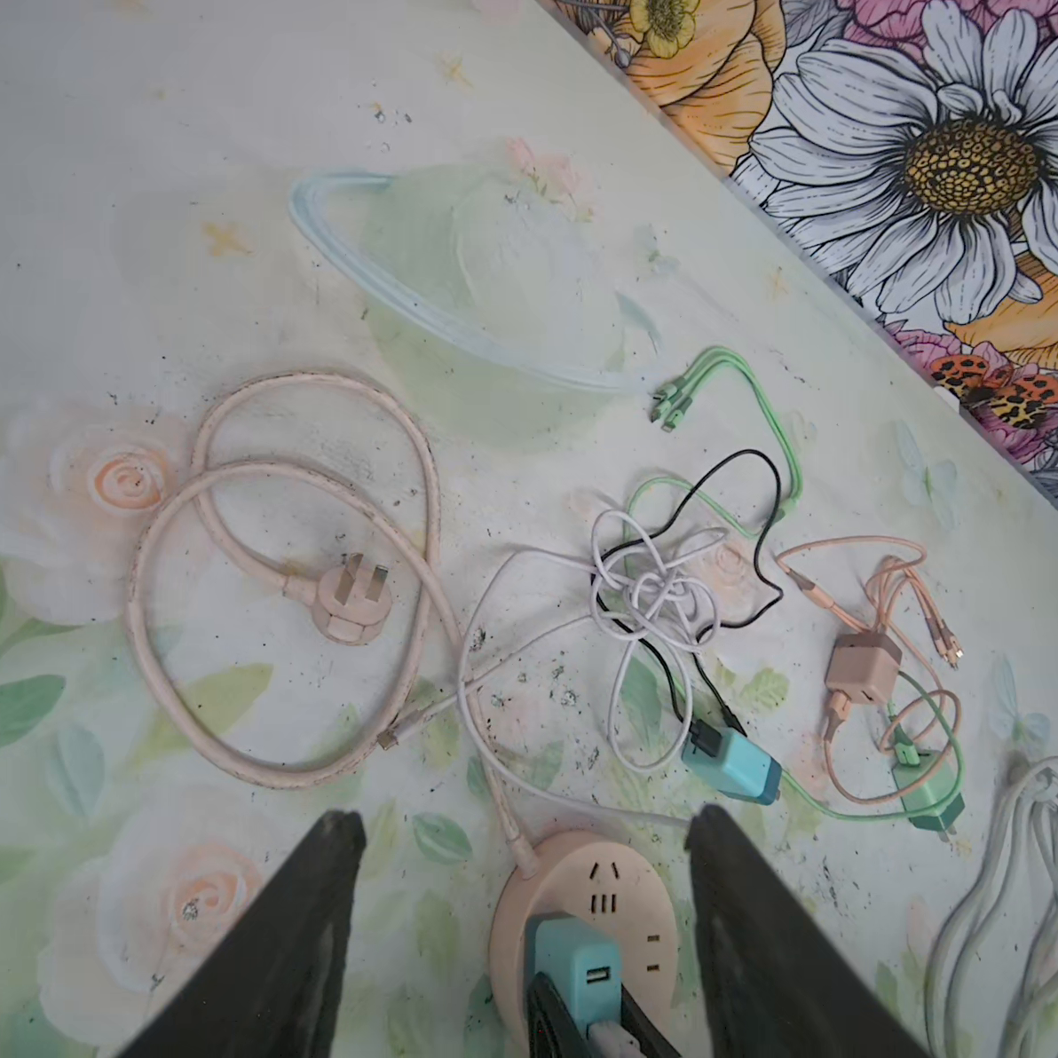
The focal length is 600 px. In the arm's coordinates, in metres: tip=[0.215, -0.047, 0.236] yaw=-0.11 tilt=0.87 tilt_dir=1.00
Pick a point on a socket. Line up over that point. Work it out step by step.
Socket: pixel (610, 901)
Spot straight below the gripper: (295, 750)
Offset right in the image: about 0.160 m
Offset up in the image: about -0.075 m
Image right, in the arm's axes = (cos(yaw), sin(yaw)) = (cos(-0.11), sin(-0.11)) = (0.994, -0.110)
Image up, in the arm's axes = (-sin(yaw), cos(yaw)) = (0.110, 0.994)
Move = offset right * image right + offset up * image up = 0.160 * (0.994, -0.110) + (-0.075) * (0.110, 0.994) = (0.151, -0.092) m
Target = tip + move = (0.215, -0.047) + (0.151, -0.092) = (0.366, -0.139) m
Distance to move = sqrt(0.151^2 + (-0.092)^2) = 0.177 m
Already lined up (within 0.02 m)? 0.177 >= 0.02, so no
